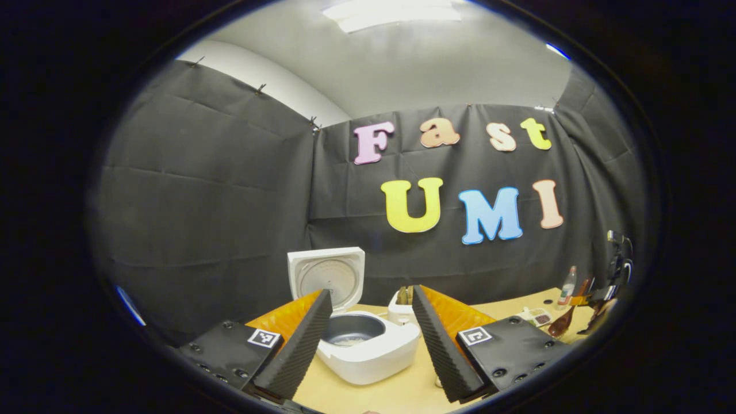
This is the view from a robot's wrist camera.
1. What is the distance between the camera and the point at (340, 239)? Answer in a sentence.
The camera sees the point at (340, 239) at a depth of 1106 mm.
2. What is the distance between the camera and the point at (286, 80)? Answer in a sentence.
The camera sees the point at (286, 80) at a depth of 1725 mm.
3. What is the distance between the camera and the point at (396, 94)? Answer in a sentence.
The camera sees the point at (396, 94) at a depth of 2326 mm.
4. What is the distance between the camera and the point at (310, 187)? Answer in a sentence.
The camera sees the point at (310, 187) at a depth of 1297 mm.
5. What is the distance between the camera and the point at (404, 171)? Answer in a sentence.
The camera sees the point at (404, 171) at a depth of 1042 mm.
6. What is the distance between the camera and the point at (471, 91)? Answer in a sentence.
The camera sees the point at (471, 91) at a depth of 1820 mm.
